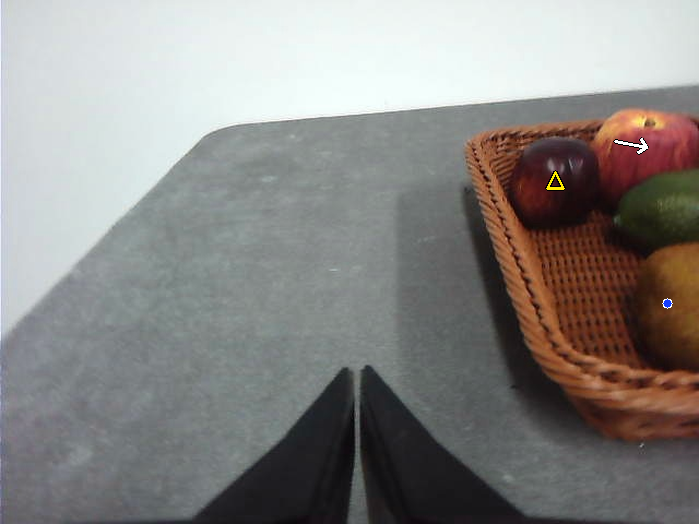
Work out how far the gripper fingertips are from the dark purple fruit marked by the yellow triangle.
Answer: It's 10.7in.
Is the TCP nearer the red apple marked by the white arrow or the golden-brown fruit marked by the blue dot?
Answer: The nearer one: the golden-brown fruit.
